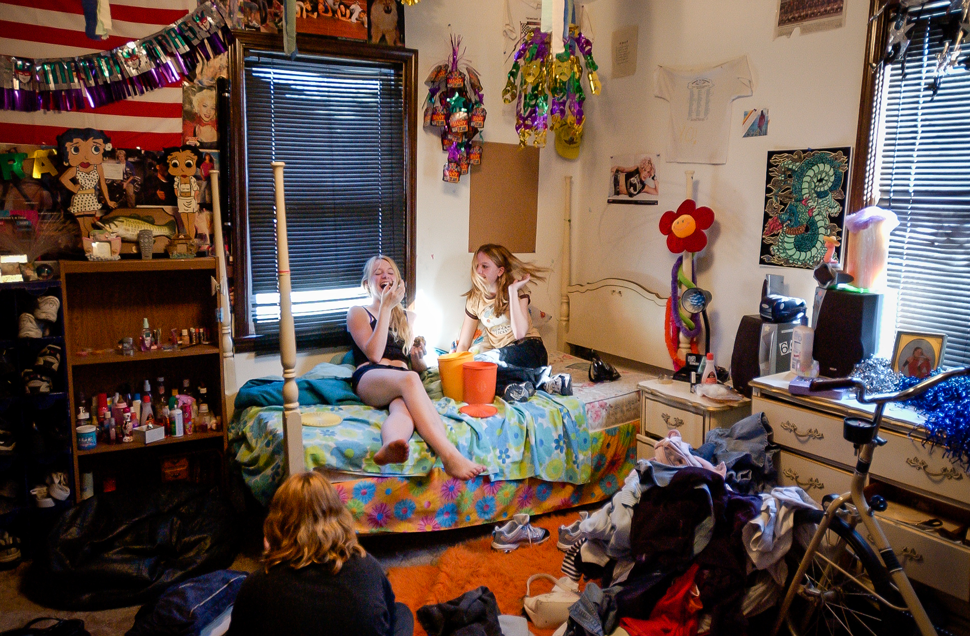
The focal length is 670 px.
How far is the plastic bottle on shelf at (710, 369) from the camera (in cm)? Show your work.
Edges: (709, 352), (709, 383)
Physical span ~ 14.4 cm
Span in the image = 383 - 352 = 31 px
Depth = focal length * physical span / span in the image = 670 * 14.4 / 31 = 311.2 cm
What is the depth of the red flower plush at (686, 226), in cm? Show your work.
Edges: (659, 222), (713, 222)
Physical span ~ 26.9 cm
Span in the image = 713 - 659 = 54 px
Depth = focal length * physical span / span in the image = 670 * 26.9 / 54 = 333.8 cm
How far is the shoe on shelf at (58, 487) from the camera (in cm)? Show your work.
Edges: (59, 471), (59, 500)
Physical span ~ 12.1 cm
Span in the image = 500 - 471 = 29 px
Depth = focal length * physical span / span in the image = 670 * 12.1 / 29 = 279.6 cm
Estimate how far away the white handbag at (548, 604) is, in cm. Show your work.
Edges: (523, 598), (579, 598)
Physical span ~ 19.8 cm
Span in the image = 579 - 523 = 56 px
Depth = focal length * physical span / span in the image = 670 * 19.8 / 56 = 236.9 cm
